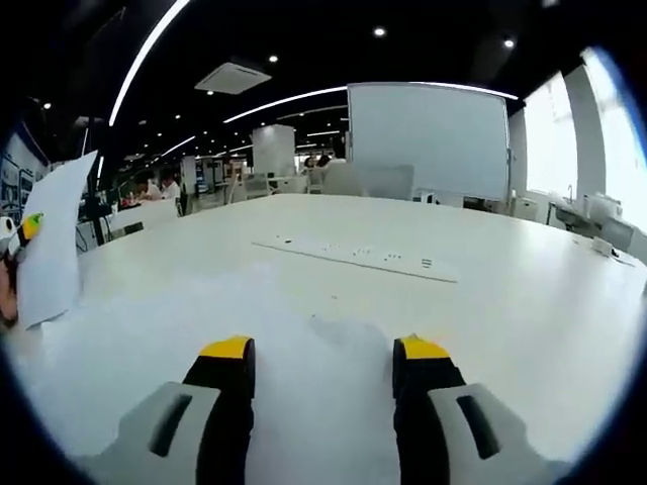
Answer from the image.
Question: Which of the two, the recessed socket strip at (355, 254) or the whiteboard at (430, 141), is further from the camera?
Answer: whiteboard

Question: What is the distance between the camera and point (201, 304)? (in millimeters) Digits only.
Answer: 170

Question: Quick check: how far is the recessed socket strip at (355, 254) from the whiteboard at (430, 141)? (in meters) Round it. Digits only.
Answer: 0.95

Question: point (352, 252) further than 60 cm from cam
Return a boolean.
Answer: False

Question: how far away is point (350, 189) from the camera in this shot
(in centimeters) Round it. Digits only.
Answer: 97

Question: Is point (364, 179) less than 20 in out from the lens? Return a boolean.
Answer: False

